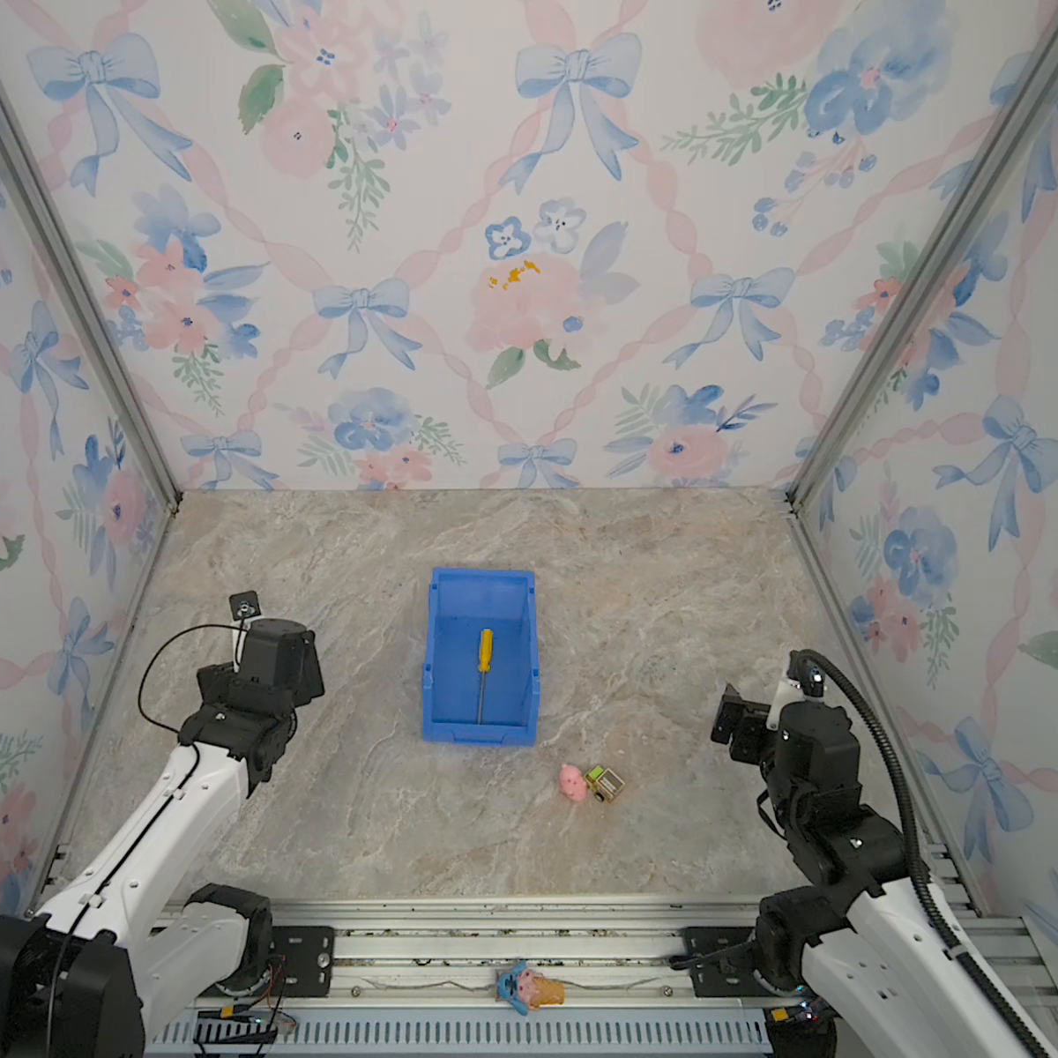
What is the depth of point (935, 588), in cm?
92.4
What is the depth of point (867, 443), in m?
1.077
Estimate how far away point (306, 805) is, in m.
0.874
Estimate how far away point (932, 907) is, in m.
0.518
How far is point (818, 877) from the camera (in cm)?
57.5
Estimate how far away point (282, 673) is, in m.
0.658
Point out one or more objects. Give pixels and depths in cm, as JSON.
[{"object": "yellow handled screwdriver", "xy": [488, 641], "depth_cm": 101.0}, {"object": "pink pig toy", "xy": [571, 782], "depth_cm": 86.1}, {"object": "small colourful toy block", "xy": [604, 786], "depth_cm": 85.2}, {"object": "blue plastic bin", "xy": [461, 704], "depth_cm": 95.2}]
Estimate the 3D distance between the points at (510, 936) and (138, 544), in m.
0.876
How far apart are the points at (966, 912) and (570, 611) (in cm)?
62.2
